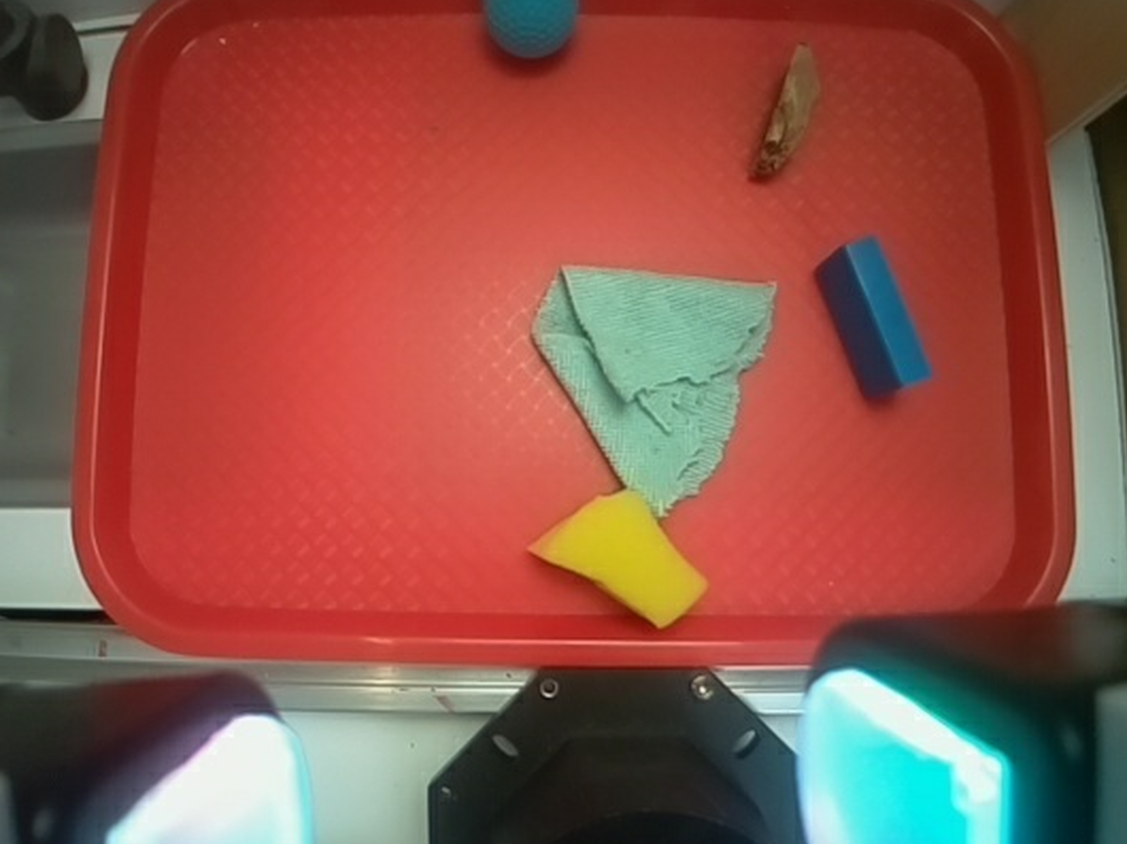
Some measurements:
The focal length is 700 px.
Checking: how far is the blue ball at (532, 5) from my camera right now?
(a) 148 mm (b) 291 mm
(b)
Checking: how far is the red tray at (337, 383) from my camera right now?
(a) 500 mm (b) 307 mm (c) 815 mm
(b)
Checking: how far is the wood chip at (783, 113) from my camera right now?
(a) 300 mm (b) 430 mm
(a)
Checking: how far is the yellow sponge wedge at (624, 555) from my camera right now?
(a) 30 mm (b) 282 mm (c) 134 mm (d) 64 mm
(b)
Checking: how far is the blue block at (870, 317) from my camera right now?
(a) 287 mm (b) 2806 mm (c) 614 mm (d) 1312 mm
(a)
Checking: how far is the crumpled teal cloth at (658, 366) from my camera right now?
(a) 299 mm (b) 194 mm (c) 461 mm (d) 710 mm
(a)
